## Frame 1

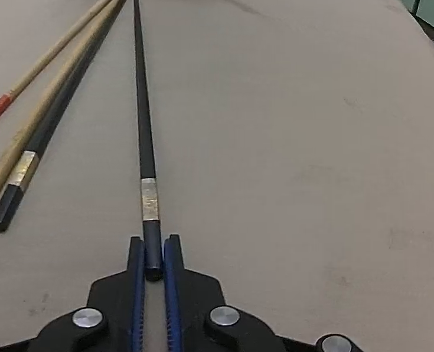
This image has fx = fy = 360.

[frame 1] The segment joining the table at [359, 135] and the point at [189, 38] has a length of 12.5 cm.
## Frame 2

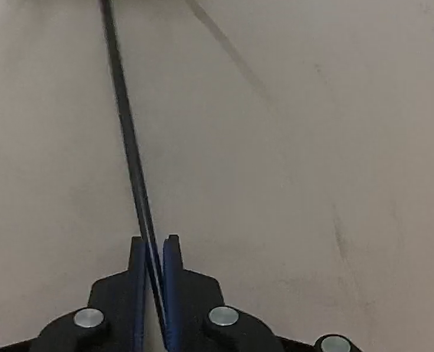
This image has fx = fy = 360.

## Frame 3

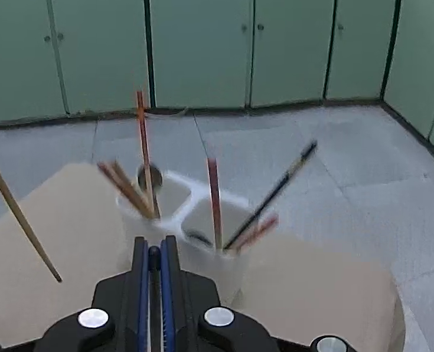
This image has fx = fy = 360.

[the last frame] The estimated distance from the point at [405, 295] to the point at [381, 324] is 76.2 cm.
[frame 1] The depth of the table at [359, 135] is 17.4 cm.
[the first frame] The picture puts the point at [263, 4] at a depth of 26.7 cm.
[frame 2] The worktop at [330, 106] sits 16.4 cm from the camera.
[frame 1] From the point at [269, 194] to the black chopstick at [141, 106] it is 7.7 cm.
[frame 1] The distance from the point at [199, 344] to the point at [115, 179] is 9.2 cm.
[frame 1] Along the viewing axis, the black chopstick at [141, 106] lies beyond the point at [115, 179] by 2.6 cm.
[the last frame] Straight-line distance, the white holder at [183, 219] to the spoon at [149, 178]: 7.0 cm.
